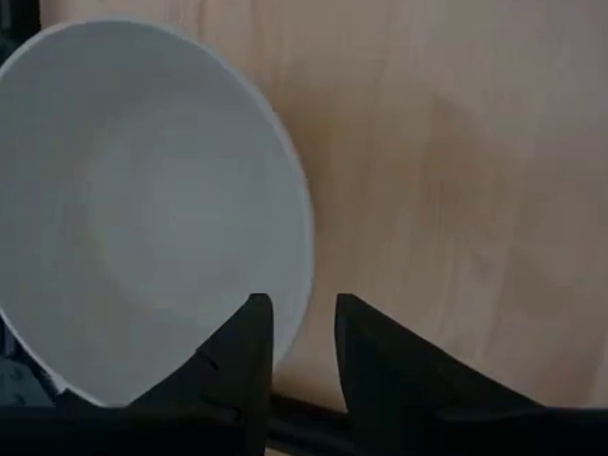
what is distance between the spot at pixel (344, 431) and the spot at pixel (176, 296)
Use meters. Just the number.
0.118
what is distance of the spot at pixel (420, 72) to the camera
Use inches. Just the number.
7.9
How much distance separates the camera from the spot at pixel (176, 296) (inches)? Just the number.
10.2
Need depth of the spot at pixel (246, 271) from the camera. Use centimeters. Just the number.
24.3
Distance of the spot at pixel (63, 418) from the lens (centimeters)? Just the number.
3.3
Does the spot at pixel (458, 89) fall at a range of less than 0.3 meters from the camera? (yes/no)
Yes
